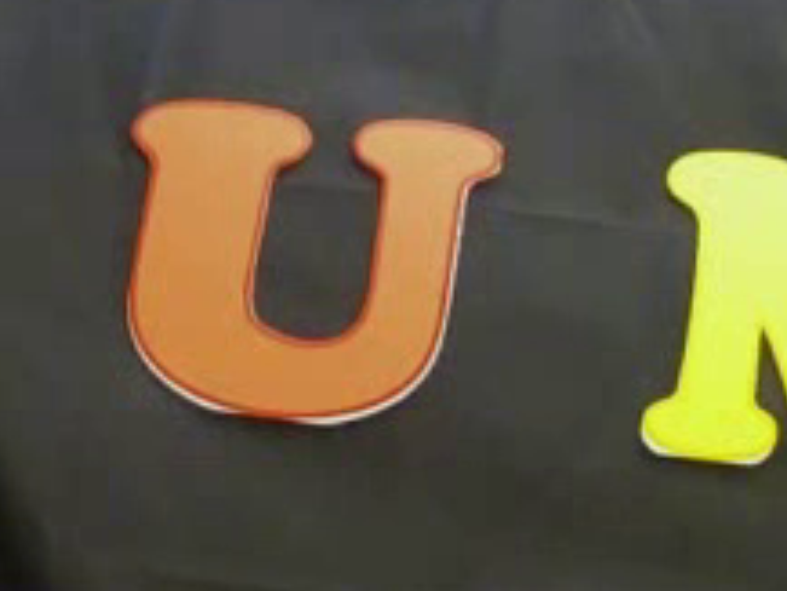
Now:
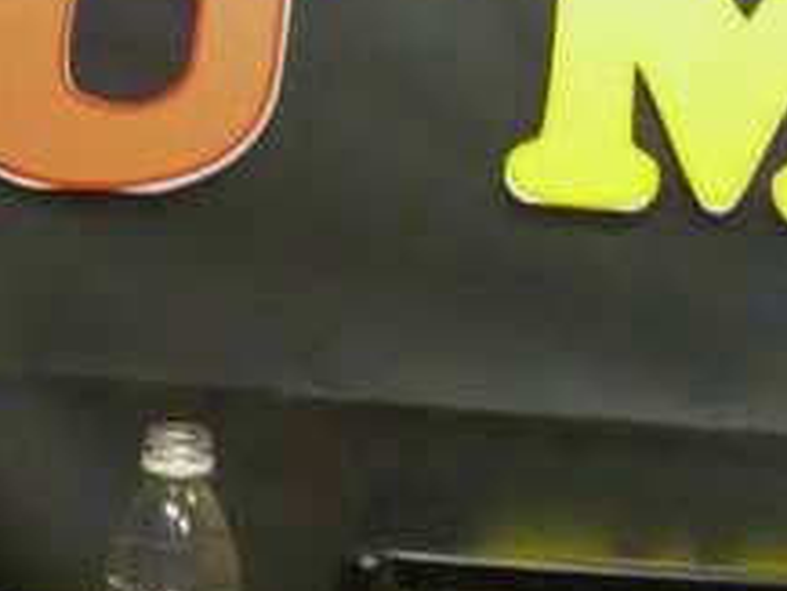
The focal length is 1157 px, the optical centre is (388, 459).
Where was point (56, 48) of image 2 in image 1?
[241, 280]
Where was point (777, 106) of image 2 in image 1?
out of view
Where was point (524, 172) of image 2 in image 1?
[658, 426]
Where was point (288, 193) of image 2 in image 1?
[447, 433]
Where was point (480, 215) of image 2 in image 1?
[617, 463]
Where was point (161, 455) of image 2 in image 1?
out of view
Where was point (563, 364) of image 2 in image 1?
out of view
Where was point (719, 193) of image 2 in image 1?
out of view
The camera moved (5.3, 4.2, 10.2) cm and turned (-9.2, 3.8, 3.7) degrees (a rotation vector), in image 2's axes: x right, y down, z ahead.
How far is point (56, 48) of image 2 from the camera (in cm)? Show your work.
Same point in image 1: (241, 280)
Lens distortion: too large to triangulate
Depth by eye: about 82.4 cm
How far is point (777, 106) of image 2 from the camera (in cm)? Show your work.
Same point in image 1: out of view, so can't triangulate
Depth by eye: about 84.3 cm
